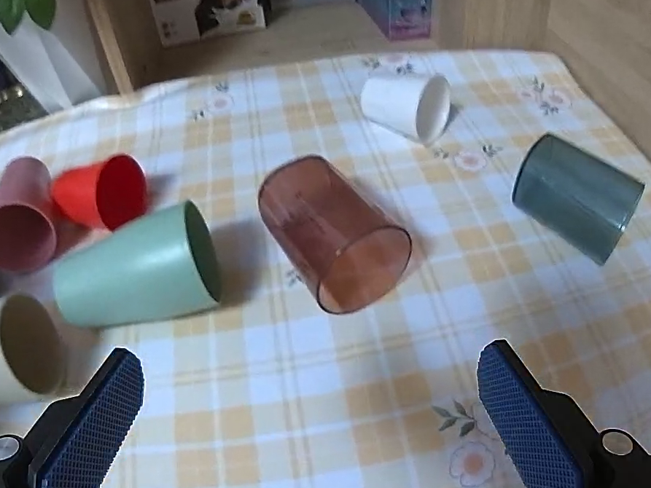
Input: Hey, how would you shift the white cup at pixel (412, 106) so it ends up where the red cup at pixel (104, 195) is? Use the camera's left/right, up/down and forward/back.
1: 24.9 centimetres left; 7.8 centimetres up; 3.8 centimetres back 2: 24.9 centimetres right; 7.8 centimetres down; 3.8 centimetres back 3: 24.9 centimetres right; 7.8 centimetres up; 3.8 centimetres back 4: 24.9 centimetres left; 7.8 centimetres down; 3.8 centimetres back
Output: 4: 24.9 centimetres left; 7.8 centimetres down; 3.8 centimetres back
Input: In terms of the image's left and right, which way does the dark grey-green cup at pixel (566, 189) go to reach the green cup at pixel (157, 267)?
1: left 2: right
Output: 1: left
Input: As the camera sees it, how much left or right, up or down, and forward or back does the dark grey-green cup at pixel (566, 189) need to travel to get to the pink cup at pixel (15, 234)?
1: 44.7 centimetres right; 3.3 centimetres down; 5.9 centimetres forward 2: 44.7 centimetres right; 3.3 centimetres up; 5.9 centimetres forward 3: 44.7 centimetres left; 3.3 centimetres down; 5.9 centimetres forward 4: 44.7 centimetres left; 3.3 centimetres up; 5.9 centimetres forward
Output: 3: 44.7 centimetres left; 3.3 centimetres down; 5.9 centimetres forward
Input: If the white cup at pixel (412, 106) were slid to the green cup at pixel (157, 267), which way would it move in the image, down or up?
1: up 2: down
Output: 2: down
